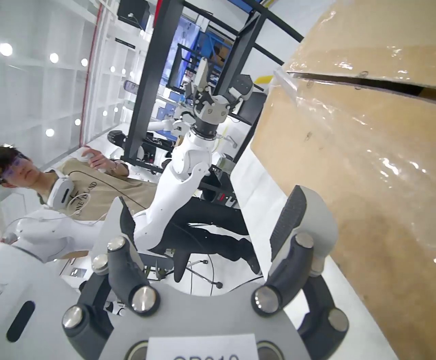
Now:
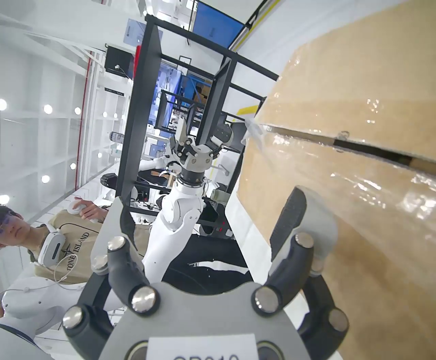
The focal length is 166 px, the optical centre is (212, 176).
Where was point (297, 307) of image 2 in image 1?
hidden
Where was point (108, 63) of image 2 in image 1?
[121, 11]
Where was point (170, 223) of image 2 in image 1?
[179, 174]
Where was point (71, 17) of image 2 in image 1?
out of view
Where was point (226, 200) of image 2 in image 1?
[231, 168]
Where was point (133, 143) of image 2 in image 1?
[145, 99]
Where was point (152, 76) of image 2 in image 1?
[171, 27]
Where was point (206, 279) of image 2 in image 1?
[203, 239]
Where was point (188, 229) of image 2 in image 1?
[195, 182]
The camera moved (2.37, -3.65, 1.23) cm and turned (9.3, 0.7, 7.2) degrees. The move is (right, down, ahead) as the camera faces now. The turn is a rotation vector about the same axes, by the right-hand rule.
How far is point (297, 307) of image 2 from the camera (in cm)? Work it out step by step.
Same point in image 1: hidden, so can't triangulate
Depth by eye ≈ 29.0 cm
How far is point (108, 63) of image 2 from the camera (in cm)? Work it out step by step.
Same point in image 1: (121, 11)
Lens distortion: too large to triangulate
Depth by eye ≈ 232.4 cm
